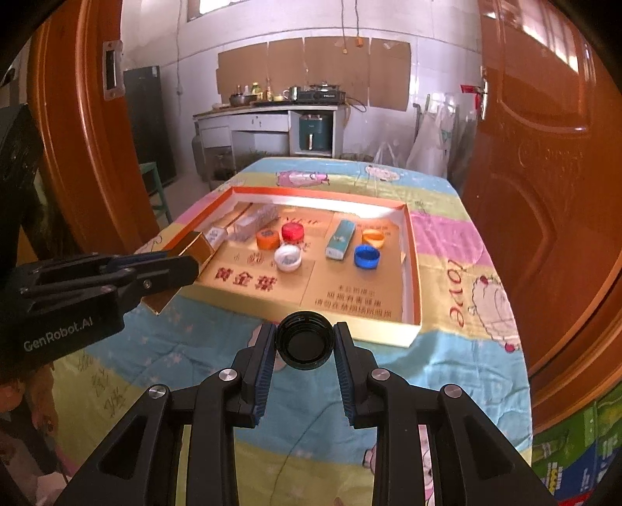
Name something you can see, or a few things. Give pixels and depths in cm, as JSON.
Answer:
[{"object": "black bottle cap", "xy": [305, 343], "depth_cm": 12.3}, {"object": "tray", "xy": [389, 335], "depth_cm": 19.0}, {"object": "kitchen counter", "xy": [272, 117], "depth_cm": 147.3}, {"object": "gold lighter", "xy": [187, 250], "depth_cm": 14.0}]

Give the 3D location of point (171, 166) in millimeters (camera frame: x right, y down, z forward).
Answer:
(-1613, -1194, 2354)

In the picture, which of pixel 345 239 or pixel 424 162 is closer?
pixel 345 239

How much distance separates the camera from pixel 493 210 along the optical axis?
63.1 cm

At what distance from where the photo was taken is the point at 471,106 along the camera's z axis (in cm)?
118.7

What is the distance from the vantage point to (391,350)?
0.196 meters

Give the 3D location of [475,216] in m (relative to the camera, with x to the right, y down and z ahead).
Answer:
(0.675, -0.199, 0.776)

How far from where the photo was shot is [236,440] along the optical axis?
0.459 feet

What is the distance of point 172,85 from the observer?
1.817 meters

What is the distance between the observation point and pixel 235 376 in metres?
0.077

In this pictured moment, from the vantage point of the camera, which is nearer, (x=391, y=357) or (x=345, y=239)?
(x=391, y=357)

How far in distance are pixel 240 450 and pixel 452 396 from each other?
152mm

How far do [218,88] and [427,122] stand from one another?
77.96 inches

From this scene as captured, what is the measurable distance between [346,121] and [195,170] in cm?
182.5

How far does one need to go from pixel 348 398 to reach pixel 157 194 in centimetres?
273.0

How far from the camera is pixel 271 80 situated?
1.685 m

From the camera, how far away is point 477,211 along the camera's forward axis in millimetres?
756
